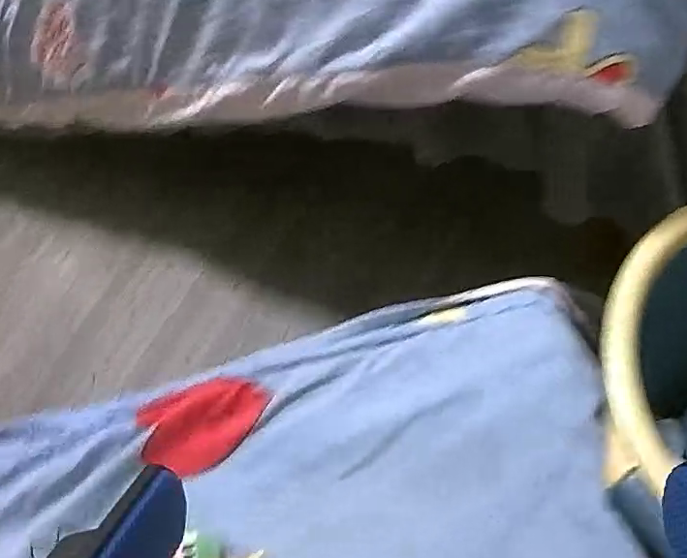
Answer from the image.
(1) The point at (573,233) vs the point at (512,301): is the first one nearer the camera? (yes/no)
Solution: no
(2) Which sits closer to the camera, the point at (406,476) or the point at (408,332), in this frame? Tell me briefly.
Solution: The point at (406,476) is closest.
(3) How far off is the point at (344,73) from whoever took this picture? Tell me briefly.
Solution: 0.463 metres or so.
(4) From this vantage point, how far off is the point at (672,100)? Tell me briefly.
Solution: Estimated at 0.422 metres.
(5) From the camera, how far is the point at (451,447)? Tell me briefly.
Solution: It's roughly 0.299 metres from the lens.
